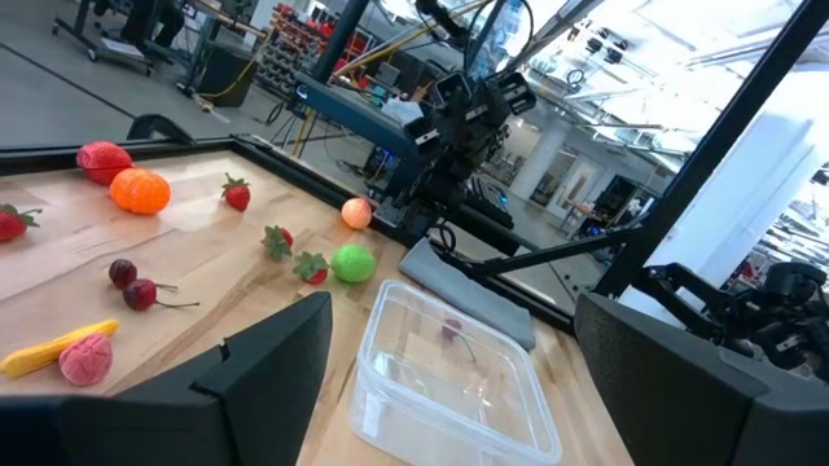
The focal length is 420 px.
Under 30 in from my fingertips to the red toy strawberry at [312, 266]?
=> Yep
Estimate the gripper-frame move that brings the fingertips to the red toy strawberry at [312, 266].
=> Left by 4.8 in; down by 4.9 in; forward by 12.3 in
